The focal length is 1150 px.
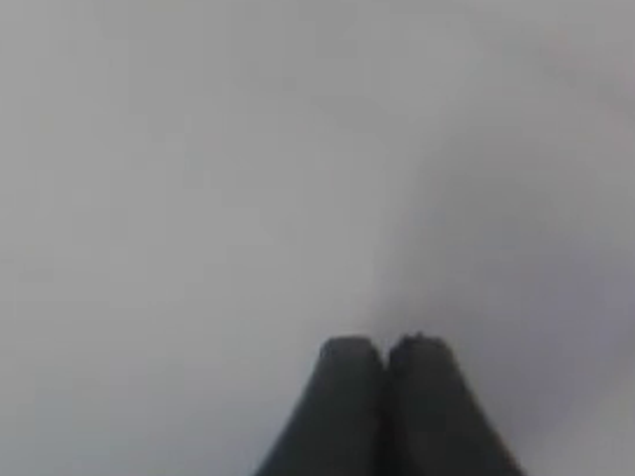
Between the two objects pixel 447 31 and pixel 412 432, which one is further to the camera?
pixel 447 31

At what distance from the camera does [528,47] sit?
141mm

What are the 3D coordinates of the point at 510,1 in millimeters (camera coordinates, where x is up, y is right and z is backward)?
(30, 24, -142)

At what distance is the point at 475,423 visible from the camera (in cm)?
9.8

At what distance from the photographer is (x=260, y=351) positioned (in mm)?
134

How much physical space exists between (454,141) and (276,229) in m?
0.024

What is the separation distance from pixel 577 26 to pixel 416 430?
0.219ft

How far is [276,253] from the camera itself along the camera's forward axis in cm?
13.6

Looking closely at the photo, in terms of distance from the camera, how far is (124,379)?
13.3 centimetres

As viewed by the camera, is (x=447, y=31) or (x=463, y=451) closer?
(x=463, y=451)

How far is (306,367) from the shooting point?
0.441 feet

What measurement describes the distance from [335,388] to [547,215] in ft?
0.150

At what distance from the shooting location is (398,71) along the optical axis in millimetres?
140

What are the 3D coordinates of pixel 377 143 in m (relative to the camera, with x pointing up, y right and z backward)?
(0.011, 0.007, -0.138)

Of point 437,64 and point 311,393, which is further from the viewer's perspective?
point 437,64

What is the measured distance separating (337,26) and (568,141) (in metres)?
0.032

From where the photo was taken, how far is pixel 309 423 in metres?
0.098

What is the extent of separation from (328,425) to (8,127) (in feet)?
0.198

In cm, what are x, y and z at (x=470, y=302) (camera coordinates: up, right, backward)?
(-0.8, 1.8, -13.6)

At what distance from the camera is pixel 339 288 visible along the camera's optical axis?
135 millimetres
